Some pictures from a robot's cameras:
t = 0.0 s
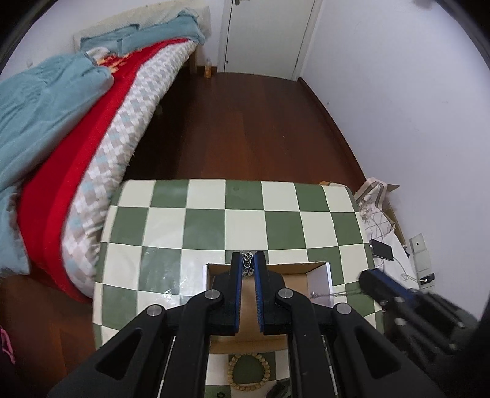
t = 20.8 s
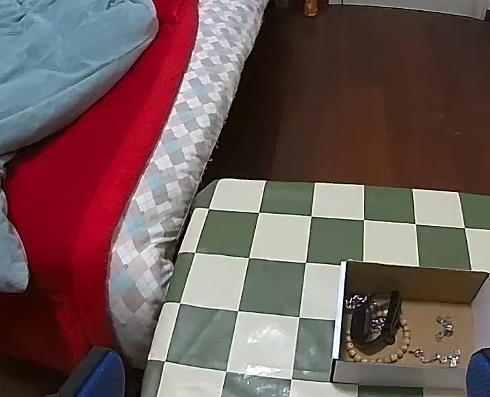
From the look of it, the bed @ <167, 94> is 0.789m from the camera.
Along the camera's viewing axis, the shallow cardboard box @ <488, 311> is 0.396m out.
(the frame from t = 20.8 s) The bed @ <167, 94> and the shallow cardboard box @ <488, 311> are 0.664m apart.
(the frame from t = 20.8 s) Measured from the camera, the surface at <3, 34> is 0.793m away.
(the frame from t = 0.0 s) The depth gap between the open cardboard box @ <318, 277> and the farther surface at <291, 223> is 0.091m.
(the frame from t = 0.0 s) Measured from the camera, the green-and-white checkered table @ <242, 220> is 0.347m away.
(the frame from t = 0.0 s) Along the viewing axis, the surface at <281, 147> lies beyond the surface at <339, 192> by 0.707m.
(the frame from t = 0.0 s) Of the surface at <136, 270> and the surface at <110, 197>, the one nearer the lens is the surface at <136, 270>.
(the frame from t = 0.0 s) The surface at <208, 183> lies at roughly 0.378m from the camera.
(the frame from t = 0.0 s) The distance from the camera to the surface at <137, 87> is 0.530m.
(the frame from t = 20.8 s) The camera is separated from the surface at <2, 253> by 0.499m.
